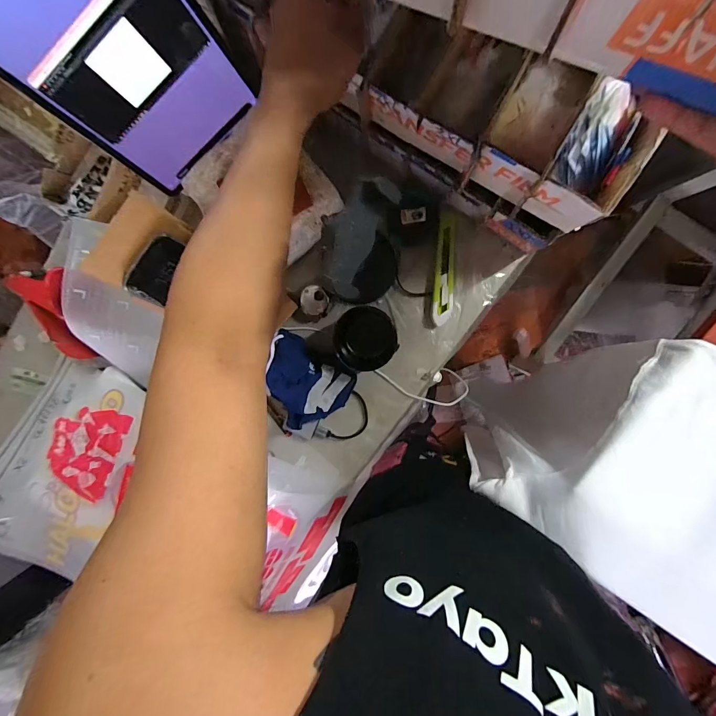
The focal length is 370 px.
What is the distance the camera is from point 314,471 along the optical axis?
0.58m

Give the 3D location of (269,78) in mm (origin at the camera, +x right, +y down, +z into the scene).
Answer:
(-72, -227, 302)

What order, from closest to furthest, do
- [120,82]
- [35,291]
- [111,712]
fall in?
[111,712] → [120,82] → [35,291]

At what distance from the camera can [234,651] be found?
160 mm

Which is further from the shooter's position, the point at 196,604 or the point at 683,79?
the point at 683,79

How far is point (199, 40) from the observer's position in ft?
1.16

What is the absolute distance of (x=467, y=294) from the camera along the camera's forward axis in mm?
537

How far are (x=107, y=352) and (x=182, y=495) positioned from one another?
1.431ft

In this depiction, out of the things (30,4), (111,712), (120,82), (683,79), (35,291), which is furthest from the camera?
(35,291)

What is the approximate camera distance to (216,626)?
0.536 ft

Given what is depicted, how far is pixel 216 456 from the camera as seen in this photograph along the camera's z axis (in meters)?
0.22

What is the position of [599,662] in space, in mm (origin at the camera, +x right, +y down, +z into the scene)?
(153, 193, 236)

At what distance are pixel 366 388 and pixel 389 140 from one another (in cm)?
33.1

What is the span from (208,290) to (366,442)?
375 mm

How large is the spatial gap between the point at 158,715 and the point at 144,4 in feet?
1.56

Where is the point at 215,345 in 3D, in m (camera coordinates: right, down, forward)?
(-0.103, -0.009, 0.269)

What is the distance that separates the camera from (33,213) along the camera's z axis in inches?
23.52

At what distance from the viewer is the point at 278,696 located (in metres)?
0.16

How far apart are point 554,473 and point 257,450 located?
37.7 cm

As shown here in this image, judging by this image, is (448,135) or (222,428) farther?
(448,135)

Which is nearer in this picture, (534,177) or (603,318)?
(534,177)

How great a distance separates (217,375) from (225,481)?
0.08 m

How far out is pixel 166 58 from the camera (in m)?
0.35
